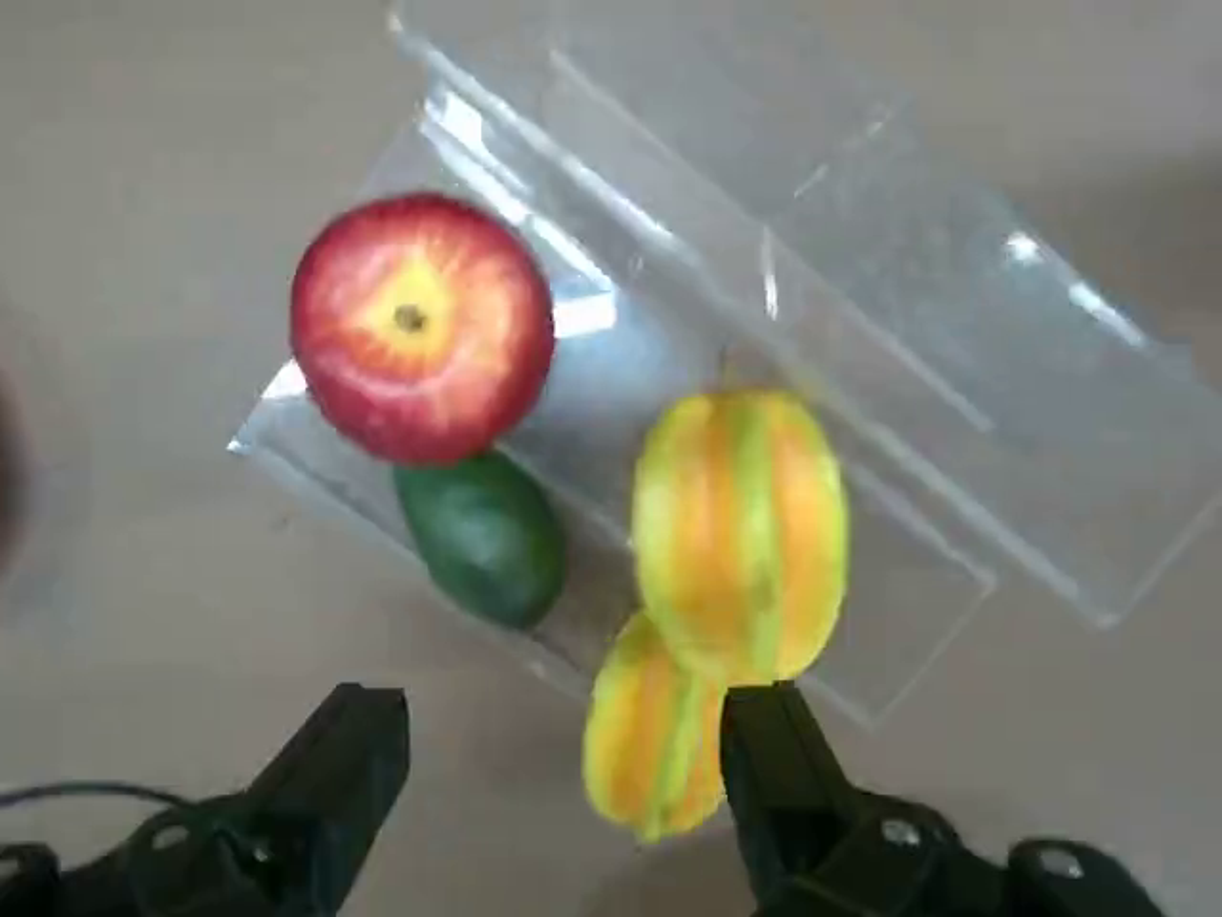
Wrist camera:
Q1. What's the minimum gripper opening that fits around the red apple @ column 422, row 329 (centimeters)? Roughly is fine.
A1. 7cm.

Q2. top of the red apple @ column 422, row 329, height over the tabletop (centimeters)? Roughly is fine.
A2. 16cm.

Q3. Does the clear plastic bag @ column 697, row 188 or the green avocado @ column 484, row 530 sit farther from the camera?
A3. The clear plastic bag.

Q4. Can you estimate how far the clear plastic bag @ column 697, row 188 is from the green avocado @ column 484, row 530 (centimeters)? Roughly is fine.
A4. 20cm.

